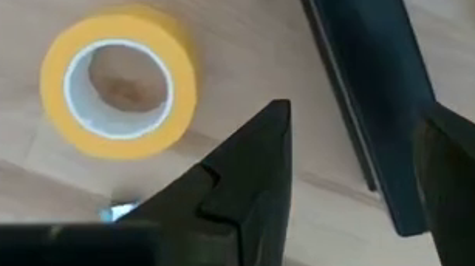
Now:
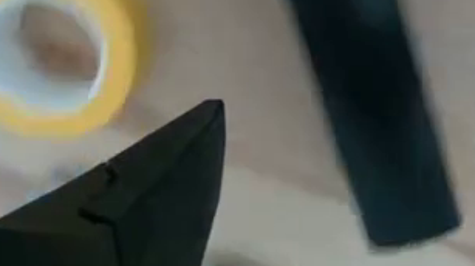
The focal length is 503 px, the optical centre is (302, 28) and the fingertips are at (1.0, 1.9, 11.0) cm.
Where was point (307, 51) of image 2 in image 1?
[334, 74]
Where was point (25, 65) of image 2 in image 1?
[100, 99]
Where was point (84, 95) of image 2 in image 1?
[153, 121]
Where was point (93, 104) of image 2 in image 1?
[161, 128]
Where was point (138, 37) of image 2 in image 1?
[196, 70]
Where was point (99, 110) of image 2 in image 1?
[167, 133]
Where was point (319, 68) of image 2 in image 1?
[350, 89]
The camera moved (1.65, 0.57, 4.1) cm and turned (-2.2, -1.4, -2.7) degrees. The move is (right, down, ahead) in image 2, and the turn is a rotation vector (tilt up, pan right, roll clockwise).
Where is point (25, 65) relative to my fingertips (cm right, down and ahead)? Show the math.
In image 1: (100, 99)
Lens distortion: small
Corrected for the turn = (100, 99) rotated by (2.2, 1.4, 2.7) degrees = (112, 70)
Parallax in x = 112 - 25 = 87 px
Pixels from centre = 112 - 302 = -190 px
Depth = (focal length · move right - pixels from centre · move ahead) / parallax = (503 · 1.65 - (-190) · 4.1) / 87 = (829.95 - (-779)) / 87 = 1608.95 / 87 = 18.5 cm
Right of the camera = (x - centre x) · depth / focal length = (25 - 302) · 18.5 / 503 = -10.2 cm
Down from the camera = (y - centre y) · depth / focal length = (65 - 28) · 18.5 / 503 = 1.4 cm
From the fingertips = (right, down, depth) - fingertips = (-10.2, 1.4, 18.5) - (1.0, 1.9, 11.0) = (-11.2, -0.5, 7.5) cm
If I closed now, would that point be between the fingertips? no
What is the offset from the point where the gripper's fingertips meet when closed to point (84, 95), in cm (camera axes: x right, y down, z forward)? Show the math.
In image 1: (153, 121)
Lens distortion: small
Corrected for the turn = (153, 121) rotated by (2.2, 1.4, 2.7) degrees = (163, 94)
Parallax in x = 163 - 84 = 79 px
Pixels from centre = 163 - 302 = -139 px
Depth = (focal length · move right - pixels from centre · move ahead) / parallax = (503 · 1.65 - (-139) · 4.1) / 79 = (829.95 - (-569.9)) / 79 = 1399.85 / 79 = 17.7 cm
Right of the camera = (x - centre x) · depth / focal length = (84 - 302) · 17.7 / 503 = -7.7 cm
Down from the camera = (y - centre y) · depth / focal length = (95 - 28) · 17.7 / 503 = 2.4 cm
From the fingertips = (right, down, depth) - fingertips = (-7.7, 2.4, 17.7) - (1.0, 1.9, 11.0) = (-8.7, 0.5, 6.7) cm
If I closed now, would that point be between the fingertips? no
